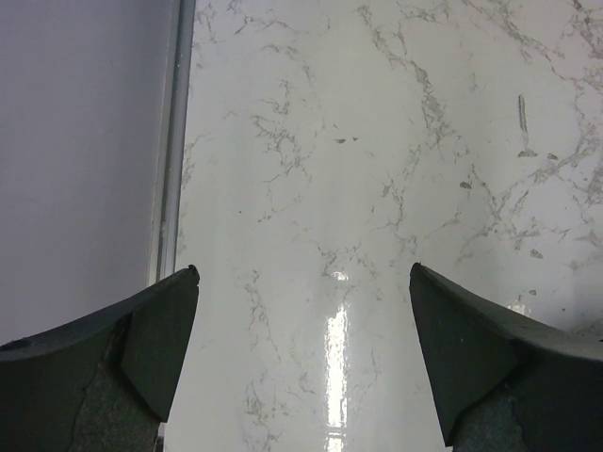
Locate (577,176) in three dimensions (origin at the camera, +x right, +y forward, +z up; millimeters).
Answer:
(240, 325, 45)

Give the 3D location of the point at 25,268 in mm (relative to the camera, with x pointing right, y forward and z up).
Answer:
(-225, 292, -33)

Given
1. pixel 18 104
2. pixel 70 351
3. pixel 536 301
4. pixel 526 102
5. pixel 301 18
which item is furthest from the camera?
pixel 301 18

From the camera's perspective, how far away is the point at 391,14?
0.378m

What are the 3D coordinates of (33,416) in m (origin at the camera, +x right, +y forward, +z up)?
(-0.047, 0.062, -0.032)

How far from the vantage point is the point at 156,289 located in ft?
0.373

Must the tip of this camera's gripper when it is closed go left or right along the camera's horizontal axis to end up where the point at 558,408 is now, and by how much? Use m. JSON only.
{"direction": "right", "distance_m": 0.044}

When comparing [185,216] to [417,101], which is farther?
[185,216]

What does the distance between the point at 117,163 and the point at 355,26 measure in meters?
0.290

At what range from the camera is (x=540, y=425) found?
2.67 inches

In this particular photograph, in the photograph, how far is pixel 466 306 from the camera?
0.321 feet

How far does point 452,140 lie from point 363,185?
3.71 inches

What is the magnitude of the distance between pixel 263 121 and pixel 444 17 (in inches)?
8.28

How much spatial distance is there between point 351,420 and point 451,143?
0.274 meters

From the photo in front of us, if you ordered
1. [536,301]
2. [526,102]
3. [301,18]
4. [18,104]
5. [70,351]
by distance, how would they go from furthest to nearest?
[301,18] > [526,102] > [536,301] > [18,104] > [70,351]

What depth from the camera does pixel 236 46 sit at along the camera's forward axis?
0.407 meters

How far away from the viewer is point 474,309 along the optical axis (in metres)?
0.096

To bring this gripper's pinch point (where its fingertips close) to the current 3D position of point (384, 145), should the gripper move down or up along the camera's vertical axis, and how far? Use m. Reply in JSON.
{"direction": "up", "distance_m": 0.099}

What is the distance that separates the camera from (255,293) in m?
0.367

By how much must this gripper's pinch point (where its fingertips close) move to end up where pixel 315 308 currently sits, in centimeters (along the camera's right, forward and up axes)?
(0.9, 20.5, -5.9)

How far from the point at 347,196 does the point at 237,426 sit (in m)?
0.247

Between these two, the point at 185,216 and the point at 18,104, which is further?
the point at 185,216

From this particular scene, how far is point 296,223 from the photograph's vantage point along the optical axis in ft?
1.208

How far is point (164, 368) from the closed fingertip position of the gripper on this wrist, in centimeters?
6.1

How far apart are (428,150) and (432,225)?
7.3 cm

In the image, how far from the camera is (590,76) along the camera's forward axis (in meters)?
0.333
